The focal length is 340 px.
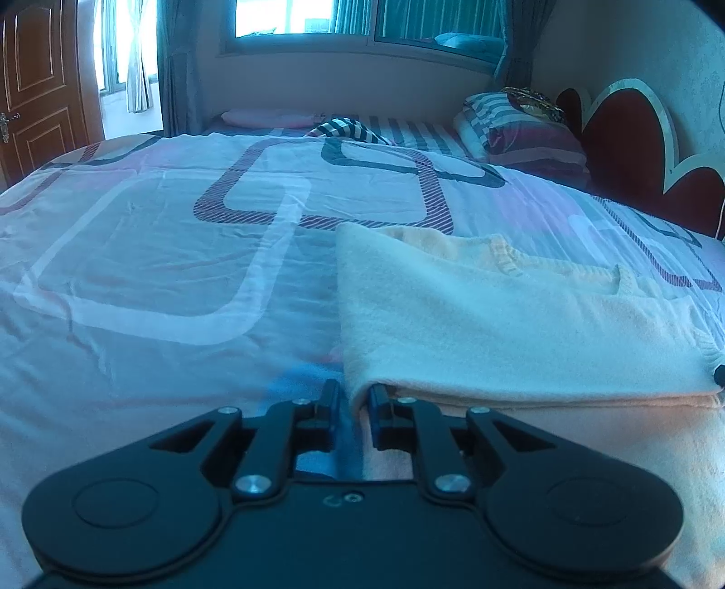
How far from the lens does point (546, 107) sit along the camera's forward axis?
3.826 feet

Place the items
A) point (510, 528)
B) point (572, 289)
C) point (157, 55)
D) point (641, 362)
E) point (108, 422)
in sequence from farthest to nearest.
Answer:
point (157, 55) → point (572, 289) → point (641, 362) → point (108, 422) → point (510, 528)

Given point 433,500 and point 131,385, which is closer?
point 433,500

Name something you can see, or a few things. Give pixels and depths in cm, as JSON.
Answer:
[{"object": "patterned bedspread", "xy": [159, 272], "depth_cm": 22.4}, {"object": "cream sweater", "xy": [499, 326], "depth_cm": 19.2}]

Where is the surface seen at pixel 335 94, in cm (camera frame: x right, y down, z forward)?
(-11.1, -120.0, 163.3)

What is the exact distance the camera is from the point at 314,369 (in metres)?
0.18

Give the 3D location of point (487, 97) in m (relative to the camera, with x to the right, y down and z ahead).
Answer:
(0.668, -1.061, 1.367)

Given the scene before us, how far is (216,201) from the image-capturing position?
1.015ft

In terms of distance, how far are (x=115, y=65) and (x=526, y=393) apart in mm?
4722

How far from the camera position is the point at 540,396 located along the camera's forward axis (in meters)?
0.15

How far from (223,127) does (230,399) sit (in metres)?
1.71

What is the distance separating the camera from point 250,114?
1483mm

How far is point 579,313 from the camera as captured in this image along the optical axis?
21.6cm

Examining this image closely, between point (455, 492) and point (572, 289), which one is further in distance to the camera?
point (572, 289)

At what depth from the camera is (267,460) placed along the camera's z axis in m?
0.07

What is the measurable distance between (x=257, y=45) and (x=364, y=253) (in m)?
1.98

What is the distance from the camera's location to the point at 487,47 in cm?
157.3

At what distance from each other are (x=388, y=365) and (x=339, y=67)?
193.9 centimetres
